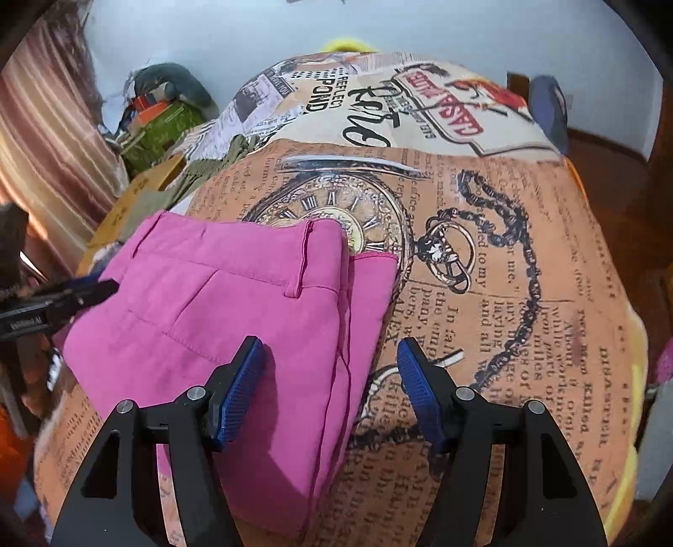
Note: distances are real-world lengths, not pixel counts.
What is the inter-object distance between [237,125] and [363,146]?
39.6 cm

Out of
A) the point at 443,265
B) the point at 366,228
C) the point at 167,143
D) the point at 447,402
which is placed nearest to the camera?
the point at 447,402

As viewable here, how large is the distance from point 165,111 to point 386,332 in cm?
173.6

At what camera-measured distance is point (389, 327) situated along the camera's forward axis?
14.6 cm

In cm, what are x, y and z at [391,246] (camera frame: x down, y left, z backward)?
(-2.3, -4.4, -17.8)

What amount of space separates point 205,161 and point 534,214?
0.532m

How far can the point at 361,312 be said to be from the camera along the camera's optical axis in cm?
14.0

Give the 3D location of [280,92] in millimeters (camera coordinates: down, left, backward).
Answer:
(-404, 105, -449)

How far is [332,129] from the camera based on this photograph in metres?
0.275

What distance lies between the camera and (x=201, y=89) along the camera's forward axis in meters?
1.143

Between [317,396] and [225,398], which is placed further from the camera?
[317,396]

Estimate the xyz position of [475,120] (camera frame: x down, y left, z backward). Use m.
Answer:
(-0.195, -0.180, -0.239)

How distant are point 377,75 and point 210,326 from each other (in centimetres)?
53.2

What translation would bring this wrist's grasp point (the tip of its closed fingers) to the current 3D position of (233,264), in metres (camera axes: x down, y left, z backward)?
(-0.046, 0.059, -0.022)

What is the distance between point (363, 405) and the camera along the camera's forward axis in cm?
11.7

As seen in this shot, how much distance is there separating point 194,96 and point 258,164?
5.172 ft

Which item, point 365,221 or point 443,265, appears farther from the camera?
point 365,221

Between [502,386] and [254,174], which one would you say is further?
[254,174]

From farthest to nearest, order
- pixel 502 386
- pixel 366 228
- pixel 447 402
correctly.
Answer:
pixel 366 228 > pixel 502 386 > pixel 447 402

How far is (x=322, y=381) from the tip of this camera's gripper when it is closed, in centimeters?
2.1

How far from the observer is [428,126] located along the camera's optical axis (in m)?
0.260

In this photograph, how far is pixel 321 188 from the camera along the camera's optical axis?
0.207 m

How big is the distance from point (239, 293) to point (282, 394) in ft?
0.203

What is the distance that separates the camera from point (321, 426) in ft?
0.326

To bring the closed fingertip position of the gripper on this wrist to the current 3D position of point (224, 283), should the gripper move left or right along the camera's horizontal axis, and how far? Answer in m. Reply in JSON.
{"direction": "left", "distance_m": 0.062}

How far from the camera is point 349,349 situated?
12.7cm

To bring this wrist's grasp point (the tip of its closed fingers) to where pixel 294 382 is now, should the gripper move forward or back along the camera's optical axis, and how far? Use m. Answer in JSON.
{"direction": "back", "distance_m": 0.020}
